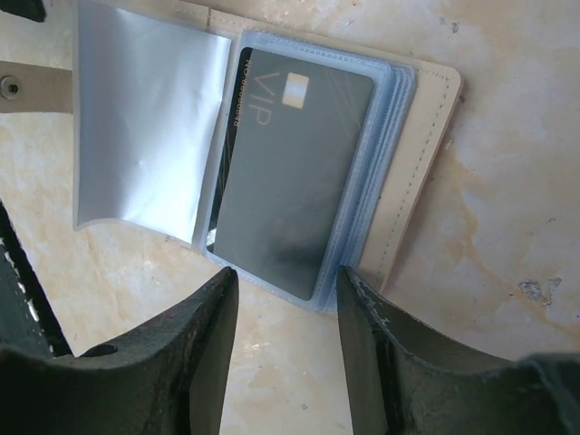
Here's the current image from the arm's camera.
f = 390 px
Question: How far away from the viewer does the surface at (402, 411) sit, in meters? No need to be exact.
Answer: Depth: 0.06m.

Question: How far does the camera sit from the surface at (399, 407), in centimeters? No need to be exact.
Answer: Depth: 6cm.

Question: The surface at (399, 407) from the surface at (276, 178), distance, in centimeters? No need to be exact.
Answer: Straight line: 10cm.

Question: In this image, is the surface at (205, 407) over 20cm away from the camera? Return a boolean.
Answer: false

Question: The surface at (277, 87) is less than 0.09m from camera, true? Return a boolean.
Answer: false

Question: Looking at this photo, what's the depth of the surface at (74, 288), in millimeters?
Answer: That's 242mm.

